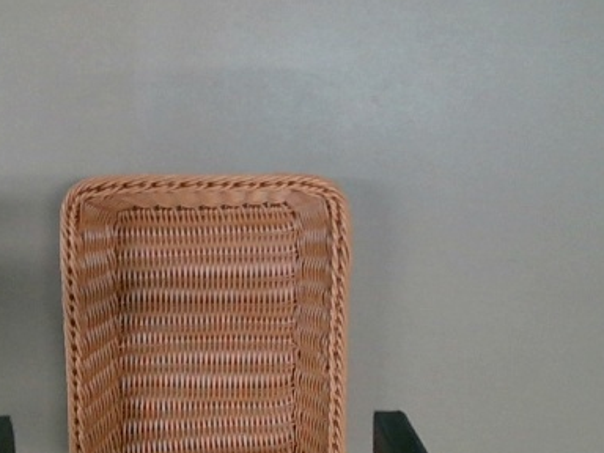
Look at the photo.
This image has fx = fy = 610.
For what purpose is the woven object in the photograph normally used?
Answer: Holding or storing items
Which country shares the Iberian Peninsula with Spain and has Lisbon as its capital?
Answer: The country is Portugal.
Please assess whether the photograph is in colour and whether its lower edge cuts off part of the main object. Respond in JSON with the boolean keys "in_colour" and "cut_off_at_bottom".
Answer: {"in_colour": true, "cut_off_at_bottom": true}
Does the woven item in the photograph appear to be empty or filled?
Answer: Empty
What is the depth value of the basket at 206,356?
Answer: The depth is 57.9 centimetres.
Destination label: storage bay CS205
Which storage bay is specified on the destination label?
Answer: CS205
